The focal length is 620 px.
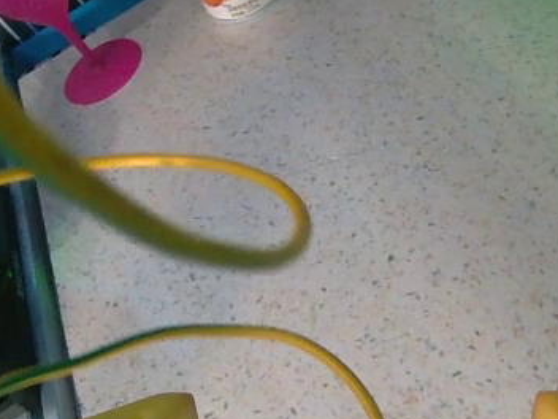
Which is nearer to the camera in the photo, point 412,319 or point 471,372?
point 471,372

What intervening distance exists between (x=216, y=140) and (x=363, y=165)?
0.117 m

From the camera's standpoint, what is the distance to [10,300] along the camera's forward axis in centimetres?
42.1

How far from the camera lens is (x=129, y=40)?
0.556 m

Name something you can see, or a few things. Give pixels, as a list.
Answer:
- yellow cable [3,132]

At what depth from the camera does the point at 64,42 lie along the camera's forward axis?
0.624 m

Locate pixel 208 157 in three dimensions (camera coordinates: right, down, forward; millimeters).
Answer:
(-47, -35, 429)

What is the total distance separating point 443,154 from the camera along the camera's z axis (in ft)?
1.160

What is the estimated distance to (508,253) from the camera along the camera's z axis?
0.304 meters

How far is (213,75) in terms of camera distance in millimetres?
483

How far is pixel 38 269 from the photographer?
1.456 ft

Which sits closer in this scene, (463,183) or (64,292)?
(463,183)

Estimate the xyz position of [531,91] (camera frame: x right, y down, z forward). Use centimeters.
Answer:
(14.9, -7.0, 35.1)

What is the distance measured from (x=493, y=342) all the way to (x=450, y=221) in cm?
7.2

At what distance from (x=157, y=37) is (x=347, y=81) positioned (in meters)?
0.205

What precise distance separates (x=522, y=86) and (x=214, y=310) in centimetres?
22.4

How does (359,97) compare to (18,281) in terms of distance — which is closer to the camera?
(359,97)

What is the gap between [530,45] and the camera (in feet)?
1.213
